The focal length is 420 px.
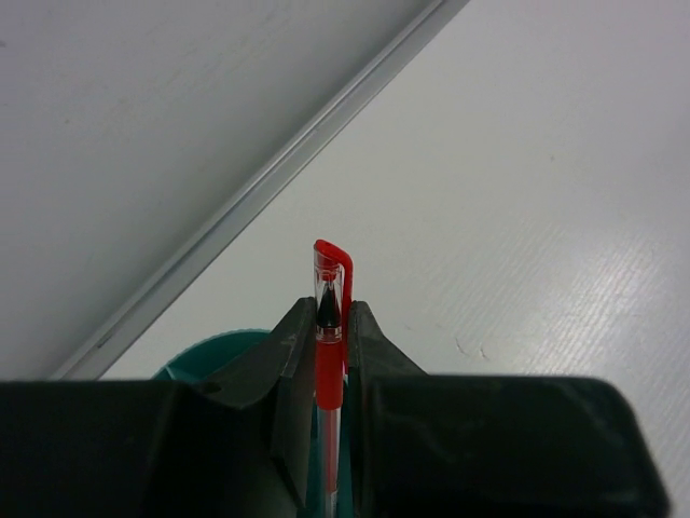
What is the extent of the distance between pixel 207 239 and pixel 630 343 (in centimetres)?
36.5

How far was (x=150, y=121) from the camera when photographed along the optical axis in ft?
1.159

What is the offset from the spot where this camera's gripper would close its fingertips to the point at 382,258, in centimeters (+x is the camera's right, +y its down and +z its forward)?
(3.4, -2.1, 19.6)

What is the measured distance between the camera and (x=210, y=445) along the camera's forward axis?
48mm

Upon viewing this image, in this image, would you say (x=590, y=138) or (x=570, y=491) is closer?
(x=570, y=491)

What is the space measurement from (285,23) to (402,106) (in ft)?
0.448

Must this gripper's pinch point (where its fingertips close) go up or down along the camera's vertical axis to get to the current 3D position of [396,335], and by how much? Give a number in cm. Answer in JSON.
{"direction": "down", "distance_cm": 3.6}

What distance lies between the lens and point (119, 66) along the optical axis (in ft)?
1.032

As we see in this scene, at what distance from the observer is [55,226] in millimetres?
340

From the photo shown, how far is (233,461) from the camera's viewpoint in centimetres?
5.6

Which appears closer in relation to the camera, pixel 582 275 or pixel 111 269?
pixel 582 275

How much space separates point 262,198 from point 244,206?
2.1 centimetres

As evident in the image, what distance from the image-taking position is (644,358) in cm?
26.9

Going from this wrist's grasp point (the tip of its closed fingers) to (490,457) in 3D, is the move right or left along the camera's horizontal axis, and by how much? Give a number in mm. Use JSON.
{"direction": "right", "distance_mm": 16}

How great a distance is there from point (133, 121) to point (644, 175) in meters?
0.411

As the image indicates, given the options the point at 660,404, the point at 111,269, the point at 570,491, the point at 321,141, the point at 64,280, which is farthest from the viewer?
the point at 321,141

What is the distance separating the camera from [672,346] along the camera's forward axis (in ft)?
0.880

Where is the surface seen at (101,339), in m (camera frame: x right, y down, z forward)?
(-0.233, 0.071, 0.396)

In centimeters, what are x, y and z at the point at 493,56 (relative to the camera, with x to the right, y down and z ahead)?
(14.5, -20.7, 41.7)

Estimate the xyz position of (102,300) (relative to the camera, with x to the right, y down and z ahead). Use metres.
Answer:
(-0.236, 0.035, 0.403)

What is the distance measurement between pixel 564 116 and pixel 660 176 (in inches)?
3.64

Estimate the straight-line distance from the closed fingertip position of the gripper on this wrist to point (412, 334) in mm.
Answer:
174

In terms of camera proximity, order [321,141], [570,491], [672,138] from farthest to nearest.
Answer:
[321,141] → [672,138] → [570,491]

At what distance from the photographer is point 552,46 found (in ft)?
1.330

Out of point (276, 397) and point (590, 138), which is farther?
point (590, 138)

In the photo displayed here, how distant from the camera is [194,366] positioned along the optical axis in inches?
9.65

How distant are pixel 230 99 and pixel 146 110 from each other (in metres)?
0.081
